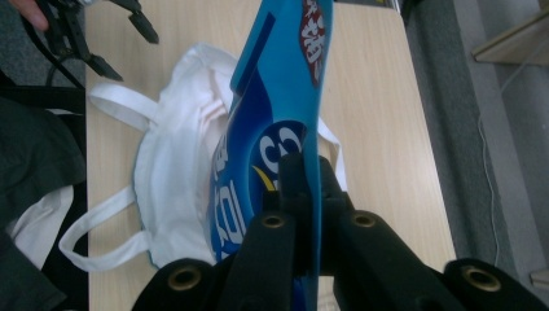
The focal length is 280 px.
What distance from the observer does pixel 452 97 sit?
4.771 ft

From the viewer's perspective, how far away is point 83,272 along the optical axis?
1.272 ft

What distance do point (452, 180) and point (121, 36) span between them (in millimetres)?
1465

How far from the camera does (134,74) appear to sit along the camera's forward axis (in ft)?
1.42

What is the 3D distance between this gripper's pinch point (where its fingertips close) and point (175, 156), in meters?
0.30

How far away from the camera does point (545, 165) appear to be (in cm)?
153.6

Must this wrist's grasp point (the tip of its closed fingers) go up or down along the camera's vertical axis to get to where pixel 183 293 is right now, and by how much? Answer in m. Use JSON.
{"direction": "down", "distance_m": 0.019}

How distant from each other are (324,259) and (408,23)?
172.4cm

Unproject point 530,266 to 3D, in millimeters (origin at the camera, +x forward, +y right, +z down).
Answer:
(1377, 1259, 544)

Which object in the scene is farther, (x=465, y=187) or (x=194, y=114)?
(x=465, y=187)

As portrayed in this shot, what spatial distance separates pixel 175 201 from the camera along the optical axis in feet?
1.14

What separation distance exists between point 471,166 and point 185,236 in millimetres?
1509

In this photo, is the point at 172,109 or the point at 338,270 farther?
the point at 172,109

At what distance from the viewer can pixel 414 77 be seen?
0.57m

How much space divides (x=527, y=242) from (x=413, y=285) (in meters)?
1.88

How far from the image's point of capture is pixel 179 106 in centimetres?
39.8

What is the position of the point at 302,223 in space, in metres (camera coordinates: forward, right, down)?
(0.079, 0.008, 0.019)

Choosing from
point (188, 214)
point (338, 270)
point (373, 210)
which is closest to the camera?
point (338, 270)

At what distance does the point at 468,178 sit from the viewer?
4.520ft

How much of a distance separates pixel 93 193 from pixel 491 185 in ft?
5.55

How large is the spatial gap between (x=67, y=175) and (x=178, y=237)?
0.625ft

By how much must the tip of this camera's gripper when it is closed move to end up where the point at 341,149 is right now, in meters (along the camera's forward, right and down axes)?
(0.362, 0.104, -0.016)

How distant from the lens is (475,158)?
141.4 centimetres

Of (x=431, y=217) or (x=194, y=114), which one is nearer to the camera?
(x=194, y=114)

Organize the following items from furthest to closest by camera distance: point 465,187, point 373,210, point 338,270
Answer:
point 465,187
point 373,210
point 338,270

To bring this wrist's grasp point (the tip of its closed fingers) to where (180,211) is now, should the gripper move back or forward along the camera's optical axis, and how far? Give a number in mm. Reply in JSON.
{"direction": "forward", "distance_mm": 233}

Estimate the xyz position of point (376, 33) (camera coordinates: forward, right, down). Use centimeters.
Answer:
(57.1, 20.8, -24.9)
